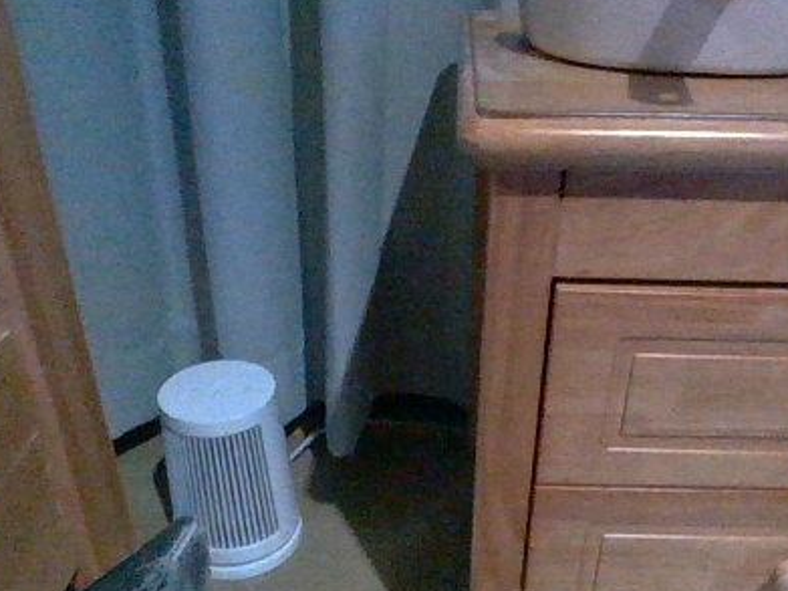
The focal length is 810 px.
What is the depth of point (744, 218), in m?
0.422
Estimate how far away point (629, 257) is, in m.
0.436
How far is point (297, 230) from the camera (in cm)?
83.5
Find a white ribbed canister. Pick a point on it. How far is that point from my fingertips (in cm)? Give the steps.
Where the fingertips would meet: pixel (525, 553), depth ≈ 10.2 cm
White ribbed canister: pixel (224, 438), depth ≈ 73.7 cm
Forward = object depth - fingertip depth = 73.7 - 10.2 = 63.5 cm
Right of the fingertips ≈ -22.0 cm
Down from the fingertips ≈ 2.9 cm
Straight-line distance = √(forward² + right² + down²) = √(63.5² + (-22.0)² + 2.9²) = 67.3 cm
